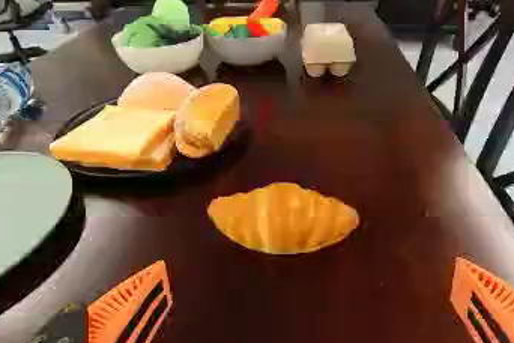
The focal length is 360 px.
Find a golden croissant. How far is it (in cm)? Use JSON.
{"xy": [281, 217], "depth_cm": 31.8}
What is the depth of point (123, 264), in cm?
32.7
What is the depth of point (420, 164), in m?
0.441
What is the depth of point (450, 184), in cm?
40.9
